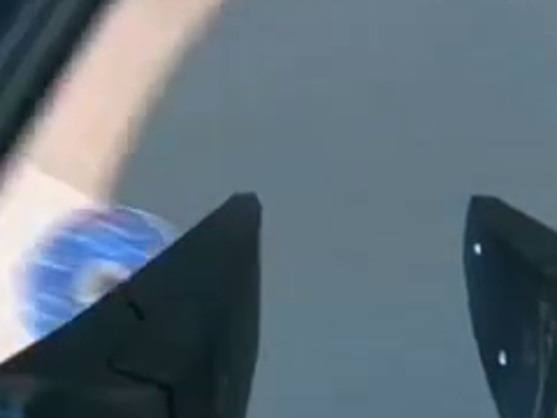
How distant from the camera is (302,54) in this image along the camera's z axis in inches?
9.63

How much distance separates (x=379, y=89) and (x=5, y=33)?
0.133 meters

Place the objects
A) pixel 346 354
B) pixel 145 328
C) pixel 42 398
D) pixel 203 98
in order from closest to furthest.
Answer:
1. pixel 42 398
2. pixel 145 328
3. pixel 346 354
4. pixel 203 98

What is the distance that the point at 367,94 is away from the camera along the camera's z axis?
23.7cm

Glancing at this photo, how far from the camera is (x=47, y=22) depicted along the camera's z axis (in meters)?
0.260

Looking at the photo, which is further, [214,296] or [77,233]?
[77,233]

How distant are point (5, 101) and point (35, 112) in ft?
0.036

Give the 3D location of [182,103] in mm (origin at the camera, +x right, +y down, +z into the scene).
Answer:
(-32, -36, 248)

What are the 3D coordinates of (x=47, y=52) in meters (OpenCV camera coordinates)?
(-0.081, -0.056, 0.261)

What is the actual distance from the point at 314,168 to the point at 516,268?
14.8 centimetres

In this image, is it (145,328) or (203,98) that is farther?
(203,98)

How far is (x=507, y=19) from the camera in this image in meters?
0.236

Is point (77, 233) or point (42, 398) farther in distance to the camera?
point (77, 233)

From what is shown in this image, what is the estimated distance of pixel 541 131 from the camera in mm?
224

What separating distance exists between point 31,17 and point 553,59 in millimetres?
178

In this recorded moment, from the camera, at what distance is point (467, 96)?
0.758ft

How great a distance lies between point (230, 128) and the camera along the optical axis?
24.2cm

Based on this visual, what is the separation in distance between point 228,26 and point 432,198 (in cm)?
9.1

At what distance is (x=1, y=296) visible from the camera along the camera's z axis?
242 mm

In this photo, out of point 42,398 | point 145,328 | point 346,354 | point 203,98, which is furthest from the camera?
point 203,98

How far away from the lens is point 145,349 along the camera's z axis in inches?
2.55

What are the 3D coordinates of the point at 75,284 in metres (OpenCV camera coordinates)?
(-0.059, 0.021, 0.222)

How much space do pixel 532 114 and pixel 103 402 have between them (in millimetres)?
203
